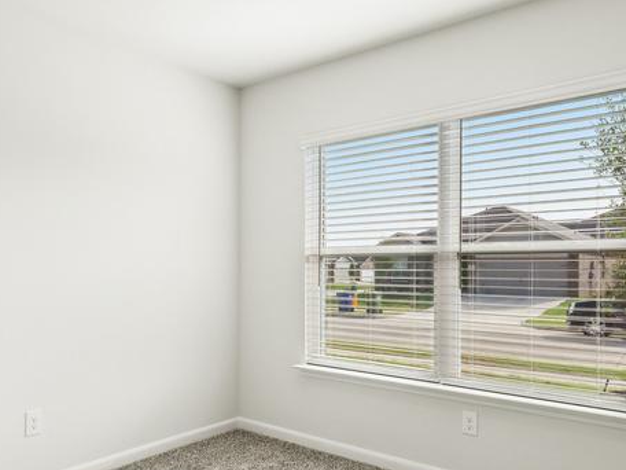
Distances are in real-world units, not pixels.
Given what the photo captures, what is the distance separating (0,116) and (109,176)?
2.09ft

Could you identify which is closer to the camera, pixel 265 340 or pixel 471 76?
pixel 471 76

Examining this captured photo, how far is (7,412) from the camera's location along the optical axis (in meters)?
2.68

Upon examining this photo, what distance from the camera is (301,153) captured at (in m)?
3.71

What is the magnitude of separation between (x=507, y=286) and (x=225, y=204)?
187cm

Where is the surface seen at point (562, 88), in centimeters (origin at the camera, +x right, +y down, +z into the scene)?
(109, -64, 276)

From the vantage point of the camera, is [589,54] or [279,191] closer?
[589,54]

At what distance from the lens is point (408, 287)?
10.8ft

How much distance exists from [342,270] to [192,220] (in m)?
0.98

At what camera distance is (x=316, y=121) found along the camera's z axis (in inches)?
144

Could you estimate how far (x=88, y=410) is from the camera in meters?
3.03

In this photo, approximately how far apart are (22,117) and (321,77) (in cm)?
171

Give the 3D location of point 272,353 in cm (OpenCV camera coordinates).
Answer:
(-27, 78, 379)

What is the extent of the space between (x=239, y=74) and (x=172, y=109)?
1.67ft

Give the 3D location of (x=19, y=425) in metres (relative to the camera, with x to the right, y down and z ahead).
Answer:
(-1.42, 0.92, 2.72)

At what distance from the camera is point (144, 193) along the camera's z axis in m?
3.39

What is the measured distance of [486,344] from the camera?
9.81ft

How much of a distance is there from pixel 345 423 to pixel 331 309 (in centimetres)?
68

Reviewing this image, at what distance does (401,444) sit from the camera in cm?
319

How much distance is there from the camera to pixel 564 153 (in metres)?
2.78

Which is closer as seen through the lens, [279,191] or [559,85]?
[559,85]
